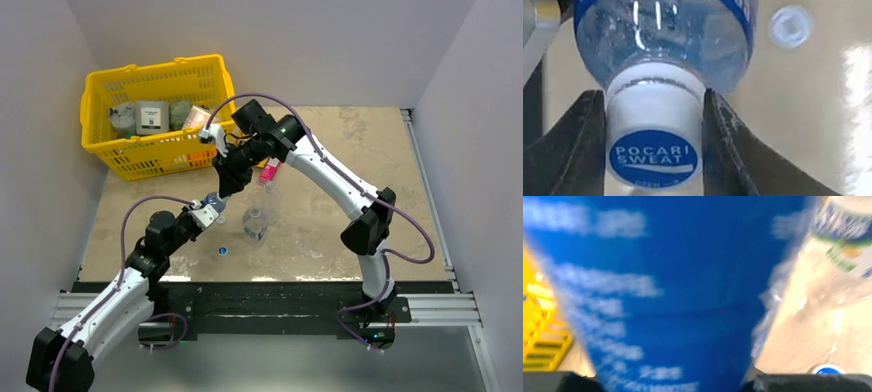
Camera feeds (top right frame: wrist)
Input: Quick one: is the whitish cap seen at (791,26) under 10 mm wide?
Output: no
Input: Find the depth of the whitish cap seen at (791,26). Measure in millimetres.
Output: Its depth is about 378 mm.
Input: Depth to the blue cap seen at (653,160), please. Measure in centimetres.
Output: Around 13.4 cm.
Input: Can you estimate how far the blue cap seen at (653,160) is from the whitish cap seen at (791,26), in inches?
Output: About 10.4 in apart.
